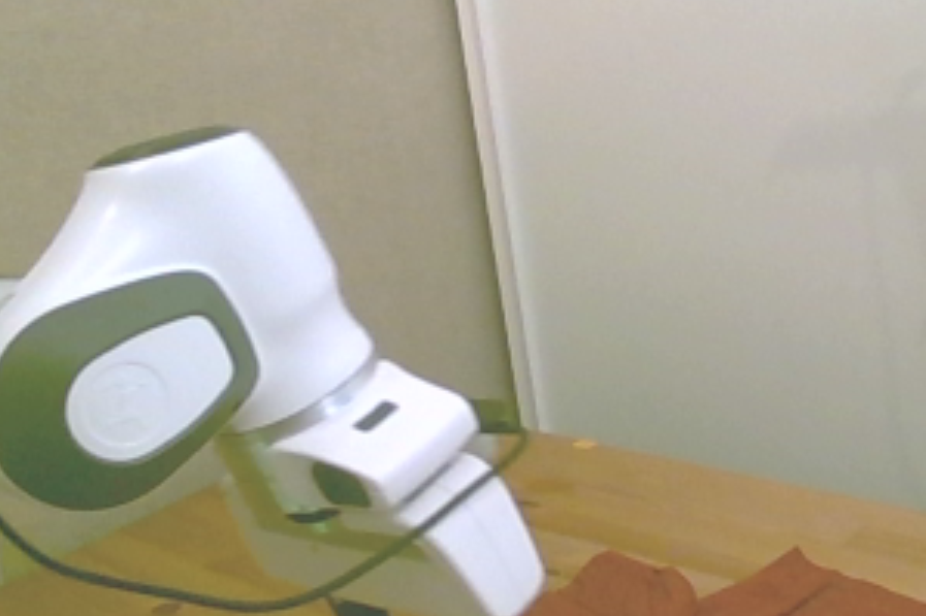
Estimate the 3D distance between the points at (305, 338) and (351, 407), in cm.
3.9
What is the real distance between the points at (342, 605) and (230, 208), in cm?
24.9
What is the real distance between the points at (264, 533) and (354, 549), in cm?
7.8
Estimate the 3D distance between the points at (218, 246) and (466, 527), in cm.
16.7
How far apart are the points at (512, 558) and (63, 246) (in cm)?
24.3
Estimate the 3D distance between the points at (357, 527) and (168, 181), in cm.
19.6
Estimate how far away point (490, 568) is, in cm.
55.9
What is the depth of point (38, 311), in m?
0.489
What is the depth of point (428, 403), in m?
0.567
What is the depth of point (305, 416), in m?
0.564
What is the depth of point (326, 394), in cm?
56.7
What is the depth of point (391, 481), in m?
0.538
